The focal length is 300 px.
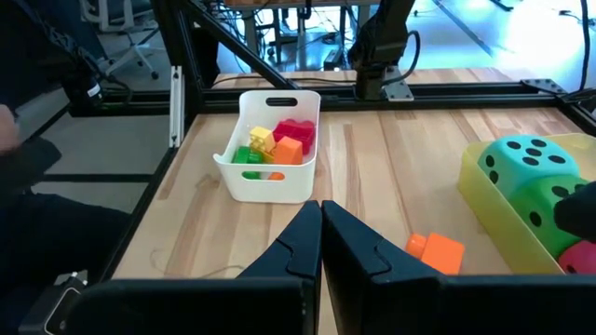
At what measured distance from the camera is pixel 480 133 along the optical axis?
21.23 inches

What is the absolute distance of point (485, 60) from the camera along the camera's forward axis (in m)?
2.603

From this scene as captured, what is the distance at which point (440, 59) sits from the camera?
268.0 centimetres

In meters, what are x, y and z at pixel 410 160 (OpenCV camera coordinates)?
(0.187, -0.008, 0.496)

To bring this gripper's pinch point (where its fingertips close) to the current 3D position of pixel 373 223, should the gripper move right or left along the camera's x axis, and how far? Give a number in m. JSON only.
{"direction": "right", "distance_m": 0.094}

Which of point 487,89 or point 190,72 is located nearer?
point 190,72

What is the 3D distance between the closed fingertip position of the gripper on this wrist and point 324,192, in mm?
347

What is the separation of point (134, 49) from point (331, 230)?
131.15 inches

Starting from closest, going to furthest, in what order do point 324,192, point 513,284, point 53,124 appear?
1. point 513,284
2. point 324,192
3. point 53,124

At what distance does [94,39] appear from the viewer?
2.702 m

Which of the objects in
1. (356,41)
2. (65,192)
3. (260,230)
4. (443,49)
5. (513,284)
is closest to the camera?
(513,284)

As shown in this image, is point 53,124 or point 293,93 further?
point 53,124

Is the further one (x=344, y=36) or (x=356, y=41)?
(x=344, y=36)

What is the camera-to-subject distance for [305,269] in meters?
0.061

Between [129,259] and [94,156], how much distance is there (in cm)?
182.6

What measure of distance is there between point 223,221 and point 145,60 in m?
2.867

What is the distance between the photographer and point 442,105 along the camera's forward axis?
599 millimetres

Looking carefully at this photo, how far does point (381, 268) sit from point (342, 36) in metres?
2.697

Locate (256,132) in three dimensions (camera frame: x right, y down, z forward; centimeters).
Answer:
(-5.8, -4.8, 45.0)

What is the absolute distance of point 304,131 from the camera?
0.498 m

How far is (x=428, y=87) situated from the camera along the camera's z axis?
2.091ft

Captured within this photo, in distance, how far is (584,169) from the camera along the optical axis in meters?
0.434

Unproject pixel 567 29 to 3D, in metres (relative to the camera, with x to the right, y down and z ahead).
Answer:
(2.768, -1.384, 3.063)

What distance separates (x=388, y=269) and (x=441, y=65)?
2.919 meters

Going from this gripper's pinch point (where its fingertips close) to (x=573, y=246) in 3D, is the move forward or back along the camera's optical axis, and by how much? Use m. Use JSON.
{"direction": "forward", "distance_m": 0.171}

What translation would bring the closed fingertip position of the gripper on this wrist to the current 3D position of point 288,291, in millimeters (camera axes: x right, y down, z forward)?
(-11, -4, -75)

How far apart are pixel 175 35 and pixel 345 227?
55.2 cm
